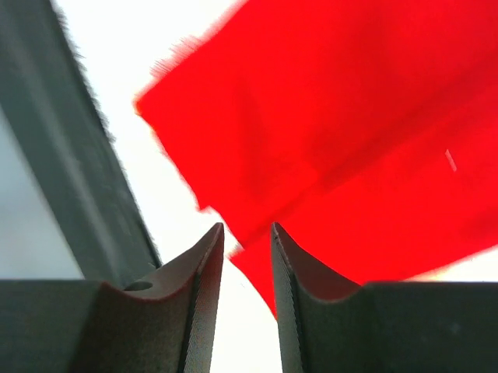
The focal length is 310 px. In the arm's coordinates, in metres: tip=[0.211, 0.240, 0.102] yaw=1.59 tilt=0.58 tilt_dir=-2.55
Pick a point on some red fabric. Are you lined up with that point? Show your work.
Red fabric: at (338, 120)
Spot straight below the gripper: (287, 172)
Error right in the picture ≈ 0.032 m
Error up in the picture ≈ 0.040 m
Picture right, in the arm's axes = (cos(yaw), sin(yaw)) = (cos(1.59), sin(1.59)) = (-0.019, 1.000)
Picture up, in the arm's axes = (-sin(yaw), cos(yaw)) = (-1.000, -0.019)
Move = error right × picture right + error up × picture up = 0.032 × (-0.019, 1.000) + 0.040 × (-1.000, -0.019) = (-0.041, 0.031) m
Goal = tip + move = (0.211, 0.240) + (-0.041, 0.031) = (0.170, 0.271) m
Distance to move = √((-0.041)² + 0.031²) = 0.051 m
Lined up (within 0.02 m)? 0.051 ≥ 0.02, so no
